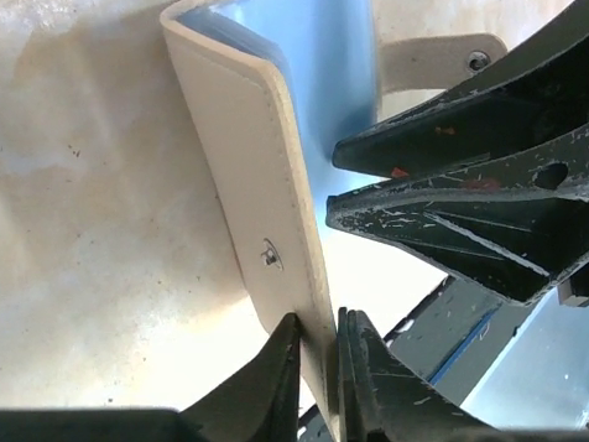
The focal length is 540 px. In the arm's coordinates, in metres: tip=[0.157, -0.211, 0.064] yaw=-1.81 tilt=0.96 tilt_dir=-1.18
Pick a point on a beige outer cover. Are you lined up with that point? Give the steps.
Beige outer cover: pixel (235, 92)
Spot straight below the gripper: (258, 294)
Offset right in the picture: about -0.019 m
Offset up in the picture: about 0.062 m
Picture right, in the arm's axes = (cos(yaw), sin(yaw)) = (cos(-1.81), sin(-1.81)) = (-0.237, -0.972)
Picture up, in the arm's axes = (-sin(yaw), cos(yaw)) = (0.972, -0.237)
Move = offset right * picture right + offset up * picture up = -0.019 * (-0.237, -0.972) + 0.062 * (0.972, -0.237) = (0.065, 0.004) m
Target = tip + move = (0.157, -0.211) + (0.065, 0.004) = (0.222, -0.207) m
Length of the move = sqrt(0.065^2 + 0.004^2) = 0.065 m
Lined up (within 0.02 m)? 0.065 >= 0.02, so no
